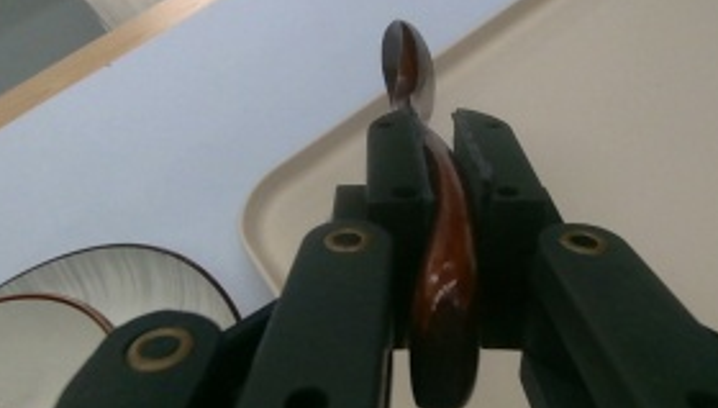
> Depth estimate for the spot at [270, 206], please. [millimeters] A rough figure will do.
283 millimetres
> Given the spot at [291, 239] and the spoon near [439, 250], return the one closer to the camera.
the spoon near [439, 250]
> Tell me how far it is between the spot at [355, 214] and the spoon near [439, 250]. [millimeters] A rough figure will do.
16 millimetres
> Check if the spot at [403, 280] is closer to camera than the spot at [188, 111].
yes
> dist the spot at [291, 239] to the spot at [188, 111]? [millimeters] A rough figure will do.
146 millimetres
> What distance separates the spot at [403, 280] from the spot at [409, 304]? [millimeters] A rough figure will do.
4 millimetres
